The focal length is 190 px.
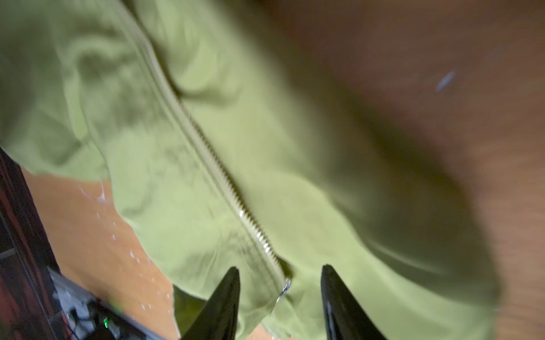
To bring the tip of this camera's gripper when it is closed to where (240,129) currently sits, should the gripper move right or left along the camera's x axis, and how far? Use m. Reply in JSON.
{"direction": "left", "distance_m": 0.025}

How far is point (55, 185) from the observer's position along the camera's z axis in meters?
0.376

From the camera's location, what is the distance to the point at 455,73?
4.30 inches

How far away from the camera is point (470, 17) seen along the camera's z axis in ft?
0.333

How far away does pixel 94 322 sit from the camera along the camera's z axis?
427mm

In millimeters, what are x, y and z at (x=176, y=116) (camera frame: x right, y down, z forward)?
(-77, -37, 144)

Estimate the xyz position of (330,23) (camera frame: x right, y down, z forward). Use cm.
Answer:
(3.5, -9.1, 12.6)

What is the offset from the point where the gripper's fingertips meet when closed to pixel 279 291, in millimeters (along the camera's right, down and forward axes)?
(2, 55, 79)

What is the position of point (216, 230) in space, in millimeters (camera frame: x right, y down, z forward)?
(-54, 50, 165)

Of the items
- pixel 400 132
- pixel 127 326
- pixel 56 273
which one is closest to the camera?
pixel 400 132

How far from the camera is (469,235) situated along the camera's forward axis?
4.96 inches

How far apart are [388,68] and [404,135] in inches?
1.65

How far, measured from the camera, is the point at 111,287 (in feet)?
1.282

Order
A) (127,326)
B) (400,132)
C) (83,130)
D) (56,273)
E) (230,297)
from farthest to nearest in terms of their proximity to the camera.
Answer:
(56,273), (127,326), (83,130), (400,132), (230,297)

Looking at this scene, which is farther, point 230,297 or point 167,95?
point 167,95

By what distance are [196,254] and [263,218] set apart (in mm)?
82

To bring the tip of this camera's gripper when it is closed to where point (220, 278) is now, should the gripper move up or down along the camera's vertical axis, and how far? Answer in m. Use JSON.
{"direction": "down", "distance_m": 0.044}

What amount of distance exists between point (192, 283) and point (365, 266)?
16.3 cm

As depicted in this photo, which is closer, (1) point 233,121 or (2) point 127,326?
(1) point 233,121

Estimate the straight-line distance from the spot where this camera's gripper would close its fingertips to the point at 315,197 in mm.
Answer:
56

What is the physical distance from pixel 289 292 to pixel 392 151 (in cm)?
16.0

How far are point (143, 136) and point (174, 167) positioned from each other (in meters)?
0.035

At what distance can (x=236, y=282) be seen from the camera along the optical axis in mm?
78

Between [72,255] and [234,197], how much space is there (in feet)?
1.797

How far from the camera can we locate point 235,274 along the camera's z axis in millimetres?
78

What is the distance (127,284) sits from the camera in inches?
14.06

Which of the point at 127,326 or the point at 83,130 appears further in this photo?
the point at 127,326
